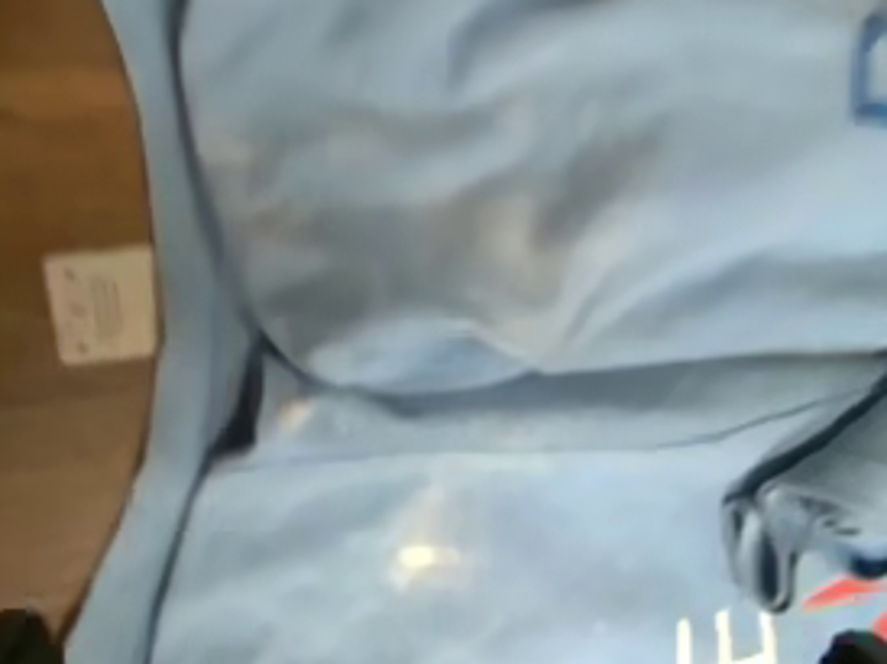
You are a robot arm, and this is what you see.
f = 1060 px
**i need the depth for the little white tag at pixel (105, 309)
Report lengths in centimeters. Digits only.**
24.2

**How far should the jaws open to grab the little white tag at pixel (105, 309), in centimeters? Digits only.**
2.4

